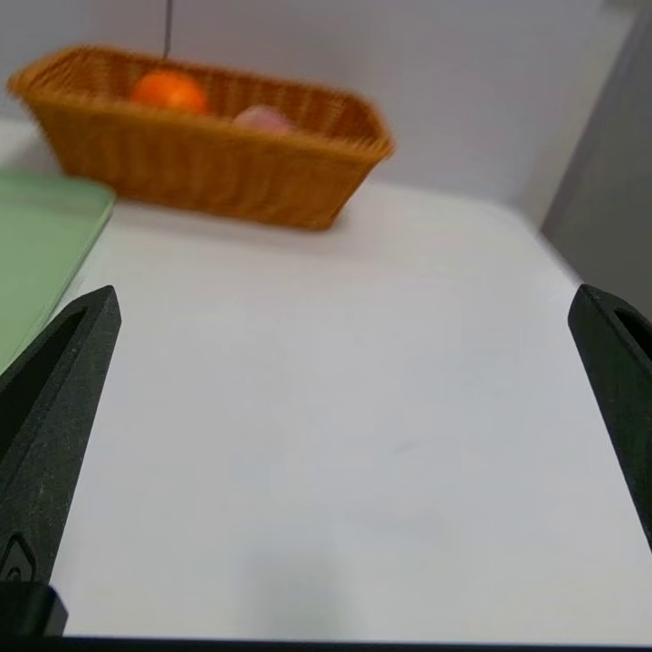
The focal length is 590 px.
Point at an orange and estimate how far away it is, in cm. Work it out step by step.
Location: (167, 89)
Edges: (136, 84), (205, 96)
Apparent size = √((205 - 136)² + (96 - 84)²) = 70 px
Actual size ≈ 5.9 cm
Depth = focal length × actual size / apparent size = 590 × 5.9 / 70 = 49.7 cm
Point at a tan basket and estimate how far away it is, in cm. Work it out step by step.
Location: (176, 159)
Edges: (29, 108), (372, 168)
Apparent size = √((372 - 29)² + (168 - 108)²) = 348 px
Actual size ≈ 25.0 cm
Depth = focal length × actual size / apparent size = 590 × 25.0 / 348 = 42.4 cm
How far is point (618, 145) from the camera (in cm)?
67.4
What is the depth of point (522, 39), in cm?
56.6
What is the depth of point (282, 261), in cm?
44.4
